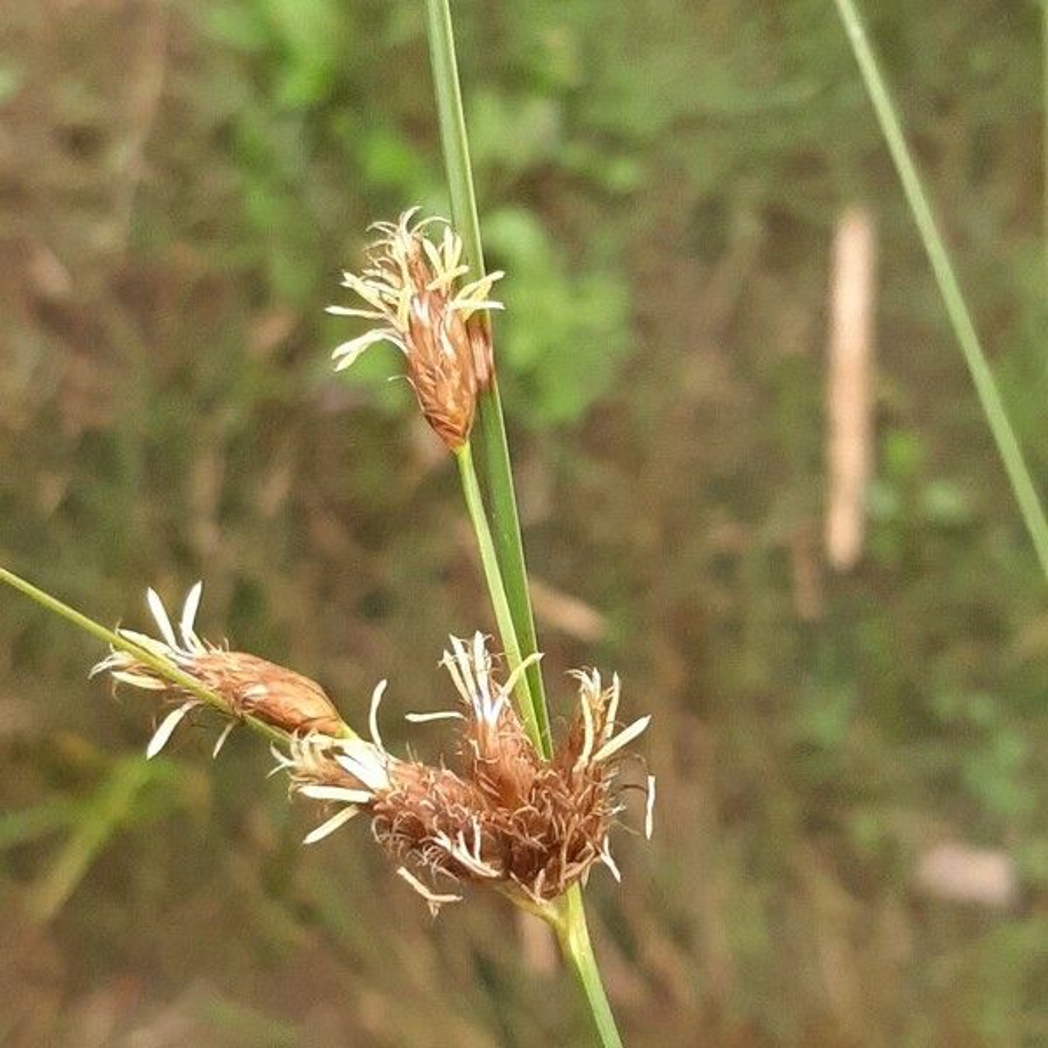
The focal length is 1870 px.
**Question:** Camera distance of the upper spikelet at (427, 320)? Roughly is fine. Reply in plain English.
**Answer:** 128 millimetres from the camera.

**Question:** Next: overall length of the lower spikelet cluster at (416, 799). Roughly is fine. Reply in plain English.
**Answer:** Best guess, 38 millimetres.

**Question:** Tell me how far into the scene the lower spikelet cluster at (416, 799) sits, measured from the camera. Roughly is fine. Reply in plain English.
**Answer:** About 123 millimetres.

